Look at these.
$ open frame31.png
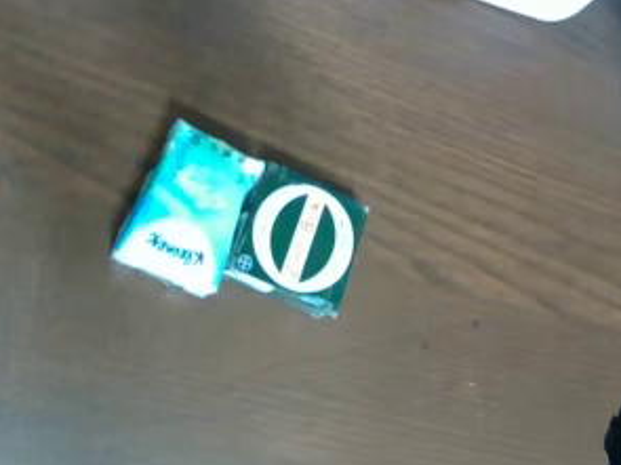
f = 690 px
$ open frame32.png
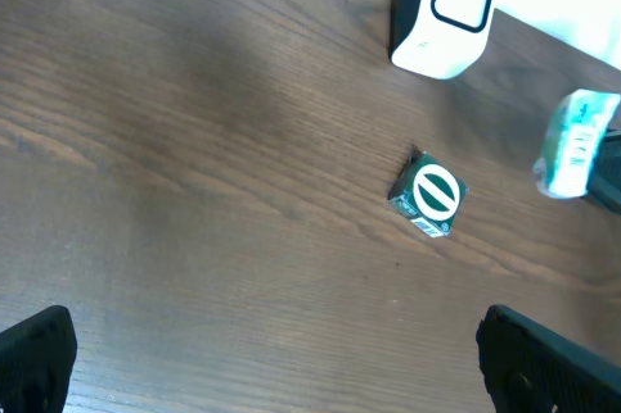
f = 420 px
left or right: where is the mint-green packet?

right

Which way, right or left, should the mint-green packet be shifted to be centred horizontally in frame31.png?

right

